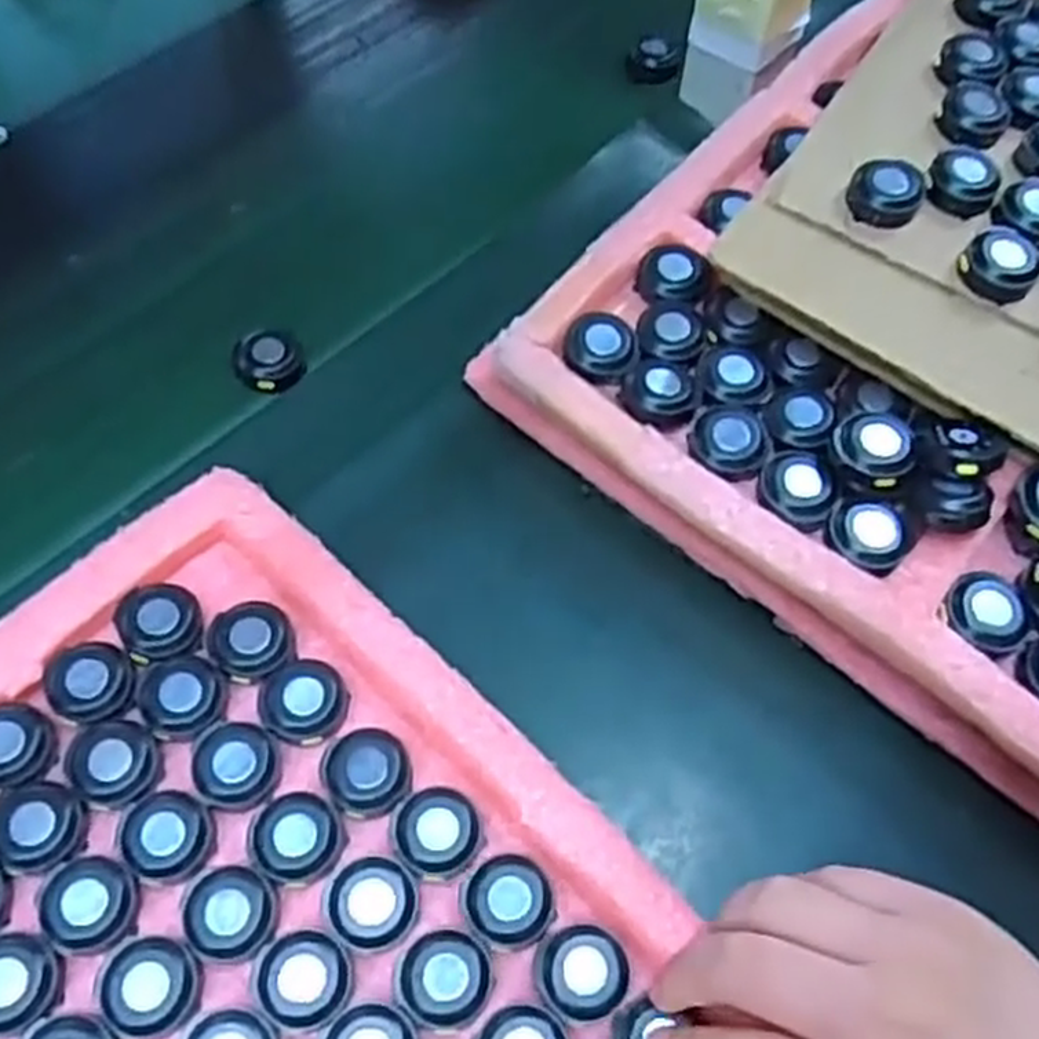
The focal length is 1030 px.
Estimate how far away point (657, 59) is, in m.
0.581
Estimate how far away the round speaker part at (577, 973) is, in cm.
32.8
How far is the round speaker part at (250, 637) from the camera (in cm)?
37.7
